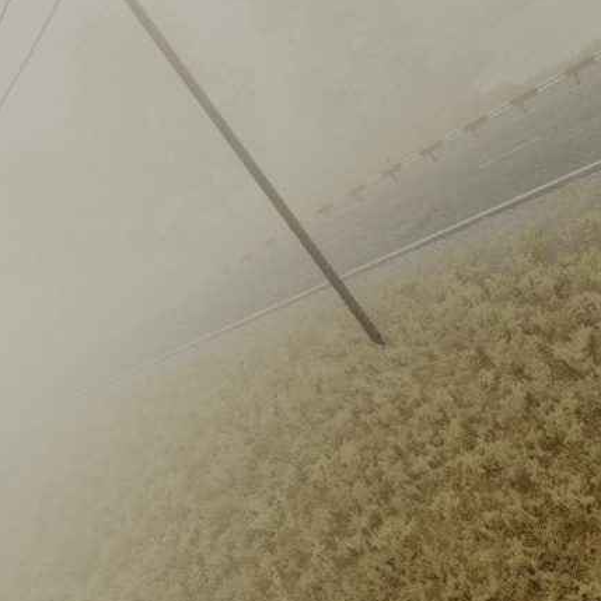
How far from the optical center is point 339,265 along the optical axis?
60.4 ft

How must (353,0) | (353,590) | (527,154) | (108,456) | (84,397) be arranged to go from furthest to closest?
(353,0), (84,397), (108,456), (527,154), (353,590)

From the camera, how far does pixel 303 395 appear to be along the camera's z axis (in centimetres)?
1293

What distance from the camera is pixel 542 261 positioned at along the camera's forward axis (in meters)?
11.7

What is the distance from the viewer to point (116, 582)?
11118 millimetres

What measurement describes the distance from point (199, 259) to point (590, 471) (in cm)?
3246

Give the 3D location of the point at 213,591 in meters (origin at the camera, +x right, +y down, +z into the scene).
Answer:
(-1.90, 6.22, 9.70)

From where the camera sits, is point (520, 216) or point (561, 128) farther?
point (561, 128)

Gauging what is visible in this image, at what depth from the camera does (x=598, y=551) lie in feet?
21.5

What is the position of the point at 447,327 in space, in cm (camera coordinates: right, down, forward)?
(365, 64, 1167)

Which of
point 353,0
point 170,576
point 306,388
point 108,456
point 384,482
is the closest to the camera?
point 384,482

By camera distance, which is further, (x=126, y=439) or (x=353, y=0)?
(x=353, y=0)

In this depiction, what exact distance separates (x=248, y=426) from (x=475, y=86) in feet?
89.5

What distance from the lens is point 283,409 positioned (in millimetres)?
12682

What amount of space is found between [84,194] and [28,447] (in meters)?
25.7

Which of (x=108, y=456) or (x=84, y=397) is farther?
(x=84, y=397)

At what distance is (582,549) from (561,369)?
3459 millimetres

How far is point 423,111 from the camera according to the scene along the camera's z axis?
102 ft

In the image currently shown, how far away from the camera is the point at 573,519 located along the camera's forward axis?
6775 millimetres

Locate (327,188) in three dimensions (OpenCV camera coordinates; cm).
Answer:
(171, -777, 3083)

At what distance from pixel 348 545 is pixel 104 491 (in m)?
10.4
